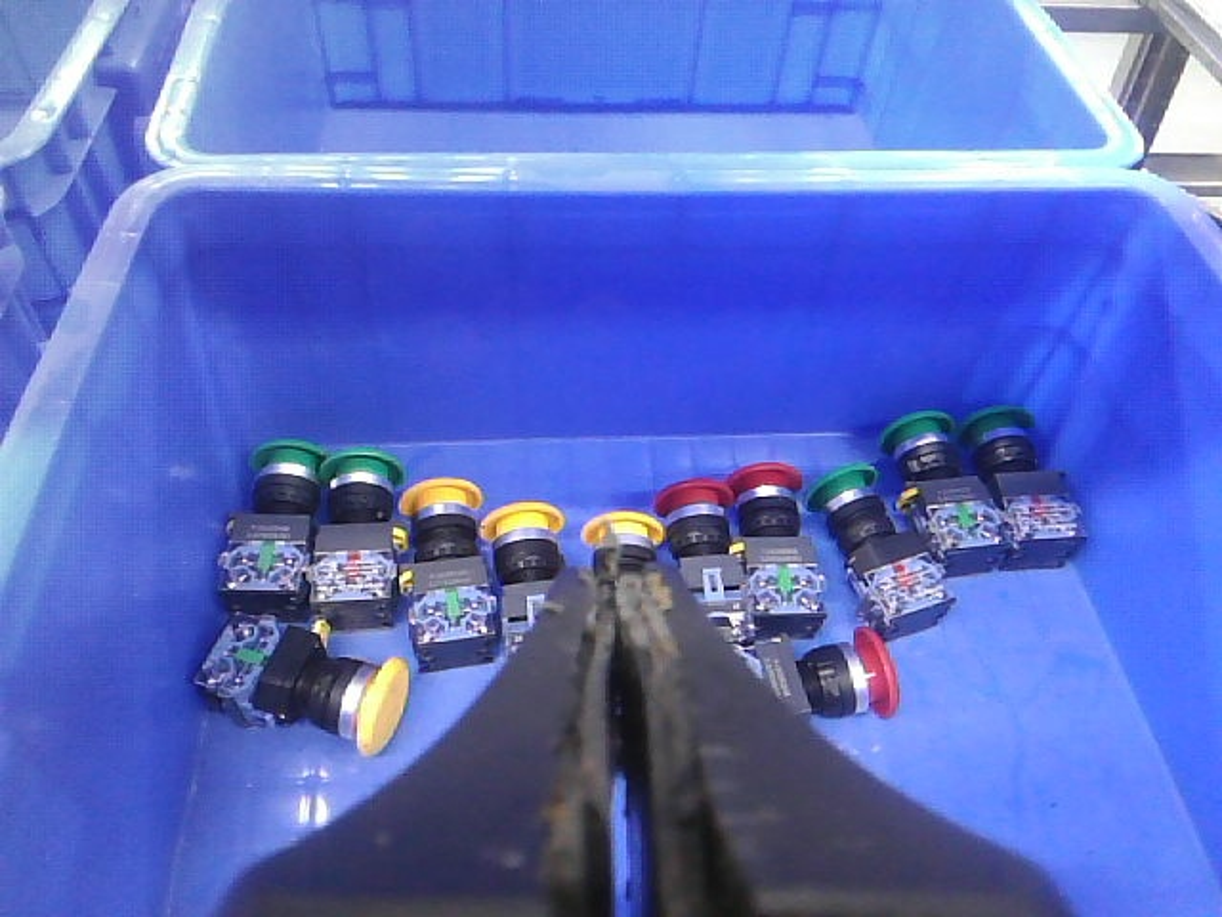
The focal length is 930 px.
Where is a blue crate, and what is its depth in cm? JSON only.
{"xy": [468, 90], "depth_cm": 68.1}
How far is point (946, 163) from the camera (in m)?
0.396
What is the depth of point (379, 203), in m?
0.368
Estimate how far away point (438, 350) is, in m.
0.428
